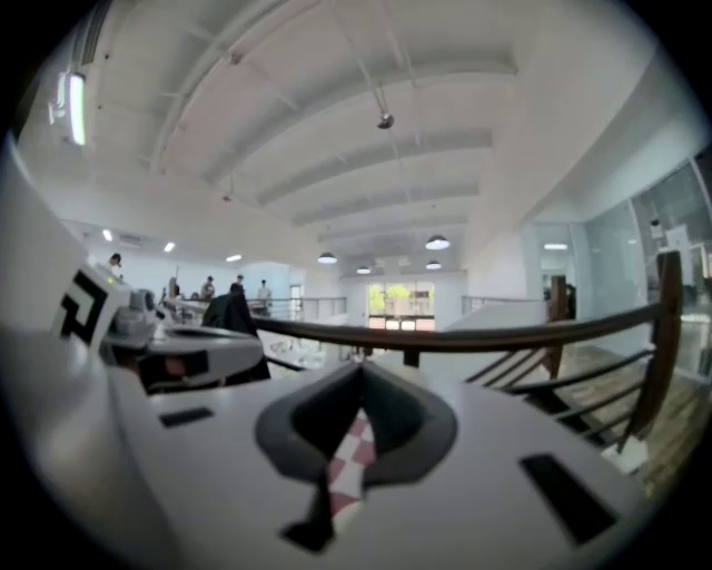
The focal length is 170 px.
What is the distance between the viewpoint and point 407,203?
3.88 meters

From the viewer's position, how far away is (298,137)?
222.9 centimetres

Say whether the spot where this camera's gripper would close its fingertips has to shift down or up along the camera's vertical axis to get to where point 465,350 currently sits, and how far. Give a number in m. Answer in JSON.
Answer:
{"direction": "down", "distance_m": 0.166}

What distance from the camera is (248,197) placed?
368.5 centimetres

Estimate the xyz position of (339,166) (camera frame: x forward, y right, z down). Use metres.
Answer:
(3.056, -0.396, -2.374)

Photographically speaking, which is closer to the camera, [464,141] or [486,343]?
[486,343]

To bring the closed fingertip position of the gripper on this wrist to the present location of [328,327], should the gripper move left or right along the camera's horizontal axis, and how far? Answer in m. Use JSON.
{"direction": "left", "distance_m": 0.116}

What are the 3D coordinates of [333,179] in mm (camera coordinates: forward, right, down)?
(3358, -572, -2249)

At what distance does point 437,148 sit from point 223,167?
4.15 m

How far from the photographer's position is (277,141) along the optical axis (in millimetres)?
2233

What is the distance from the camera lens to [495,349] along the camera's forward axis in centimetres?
42.6

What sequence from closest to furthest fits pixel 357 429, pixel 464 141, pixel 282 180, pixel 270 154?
pixel 357 429 < pixel 464 141 < pixel 270 154 < pixel 282 180

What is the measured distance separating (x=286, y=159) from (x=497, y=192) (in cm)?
399.5

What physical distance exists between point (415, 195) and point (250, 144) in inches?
143.15

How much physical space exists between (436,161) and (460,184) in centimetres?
93.8

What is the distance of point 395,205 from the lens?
4.03 meters

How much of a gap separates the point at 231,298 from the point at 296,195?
13.316 feet

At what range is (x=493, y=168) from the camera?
217.1 centimetres

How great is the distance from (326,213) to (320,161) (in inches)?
67.44

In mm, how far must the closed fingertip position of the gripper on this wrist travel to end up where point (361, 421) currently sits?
516

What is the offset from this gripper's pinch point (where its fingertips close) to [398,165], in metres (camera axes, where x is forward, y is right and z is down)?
(2.767, 0.789, -2.339)

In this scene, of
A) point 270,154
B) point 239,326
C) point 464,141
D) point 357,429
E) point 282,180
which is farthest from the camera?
point 282,180

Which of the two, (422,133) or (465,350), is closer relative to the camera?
(465,350)

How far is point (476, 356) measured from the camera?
153.1 centimetres

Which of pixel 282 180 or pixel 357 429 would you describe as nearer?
pixel 357 429

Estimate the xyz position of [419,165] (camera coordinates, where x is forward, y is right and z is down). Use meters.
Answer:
(2.790, 1.188, -2.269)

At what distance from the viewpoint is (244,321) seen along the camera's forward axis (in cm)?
61.4
